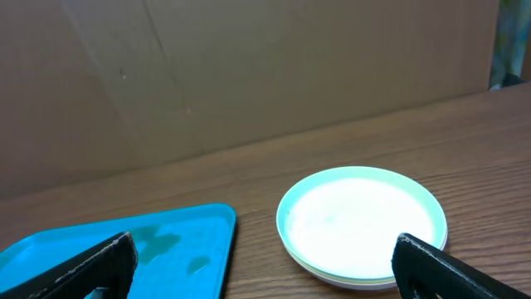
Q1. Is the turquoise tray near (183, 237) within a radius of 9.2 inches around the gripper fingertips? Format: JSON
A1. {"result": false}

